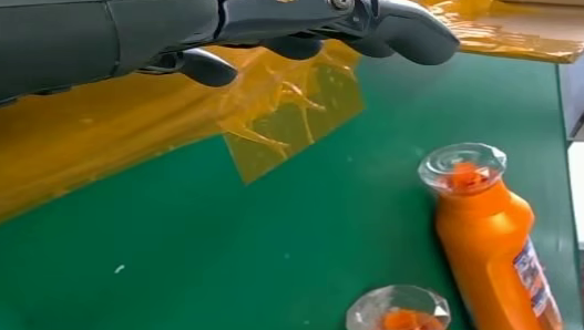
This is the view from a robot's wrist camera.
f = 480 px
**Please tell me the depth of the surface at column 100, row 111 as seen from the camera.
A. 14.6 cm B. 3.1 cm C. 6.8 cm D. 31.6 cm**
A.

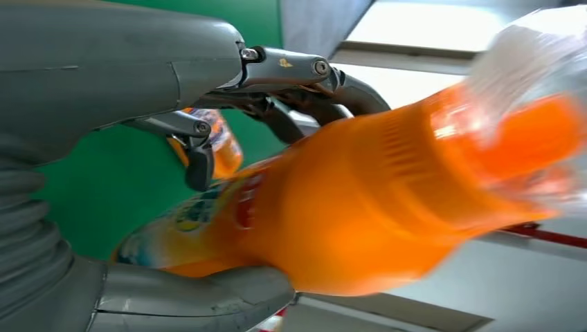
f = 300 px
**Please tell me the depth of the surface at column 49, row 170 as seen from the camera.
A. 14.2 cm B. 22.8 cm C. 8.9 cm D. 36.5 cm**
B.

